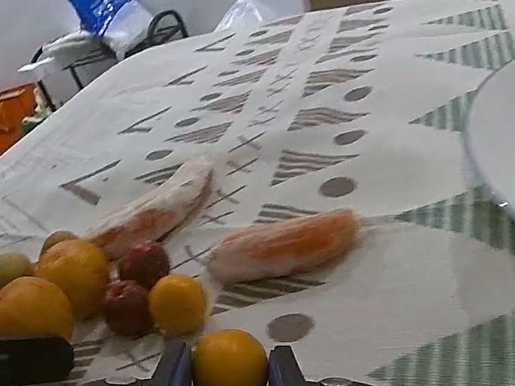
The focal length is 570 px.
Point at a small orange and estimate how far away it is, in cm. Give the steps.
Position in the image: (177, 300)
Opposite edges: (149, 309), (206, 299)
Span in pixels = √((206 - 149)² + (309 - 299)²) = 58 px
Physical span ≈ 2.4 cm
Distance from the camera = focal length × physical span / span in pixels = 570 × 2.4 / 58 = 23.6 cm
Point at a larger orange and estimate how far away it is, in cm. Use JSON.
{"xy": [28, 307], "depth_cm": 21.4}
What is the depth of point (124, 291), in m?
0.244
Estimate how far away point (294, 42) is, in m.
0.488
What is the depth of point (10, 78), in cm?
243.3
